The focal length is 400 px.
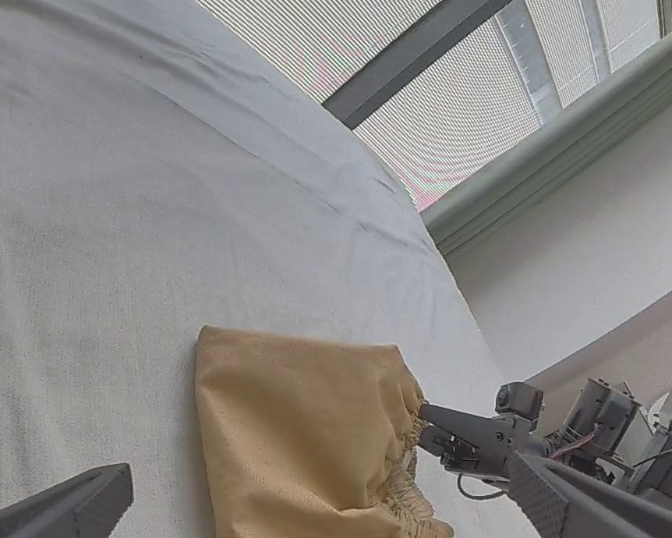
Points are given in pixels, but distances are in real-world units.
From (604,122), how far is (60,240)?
7.199 feet

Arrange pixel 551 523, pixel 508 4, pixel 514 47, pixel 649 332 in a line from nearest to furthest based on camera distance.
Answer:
pixel 551 523 → pixel 508 4 → pixel 514 47 → pixel 649 332

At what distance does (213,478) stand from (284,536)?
0.055 meters

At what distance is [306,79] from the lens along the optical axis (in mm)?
1396

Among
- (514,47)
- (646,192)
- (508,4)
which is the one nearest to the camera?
(508,4)

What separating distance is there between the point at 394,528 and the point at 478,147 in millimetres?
1815

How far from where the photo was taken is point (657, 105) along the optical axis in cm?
168.8

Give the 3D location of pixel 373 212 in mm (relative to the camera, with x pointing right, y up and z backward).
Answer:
(91, 138, -978)

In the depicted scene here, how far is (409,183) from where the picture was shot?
183.5 centimetres

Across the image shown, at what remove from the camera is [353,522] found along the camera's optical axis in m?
0.229

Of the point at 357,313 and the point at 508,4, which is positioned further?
the point at 508,4

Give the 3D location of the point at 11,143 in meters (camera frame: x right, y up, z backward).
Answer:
(-0.250, 0.098, -0.248)

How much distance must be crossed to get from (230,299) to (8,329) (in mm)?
202

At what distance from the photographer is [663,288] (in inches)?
63.43

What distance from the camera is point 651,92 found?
1623 millimetres

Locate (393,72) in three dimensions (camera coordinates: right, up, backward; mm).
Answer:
(213, 706, -1368)

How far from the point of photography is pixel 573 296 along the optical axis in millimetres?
1854

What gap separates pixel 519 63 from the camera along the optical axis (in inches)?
58.48

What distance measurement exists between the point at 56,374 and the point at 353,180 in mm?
892

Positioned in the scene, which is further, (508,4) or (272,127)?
(508,4)

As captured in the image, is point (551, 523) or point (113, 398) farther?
point (113, 398)

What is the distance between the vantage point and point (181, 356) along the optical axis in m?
0.289

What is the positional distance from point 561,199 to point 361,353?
82.79 inches
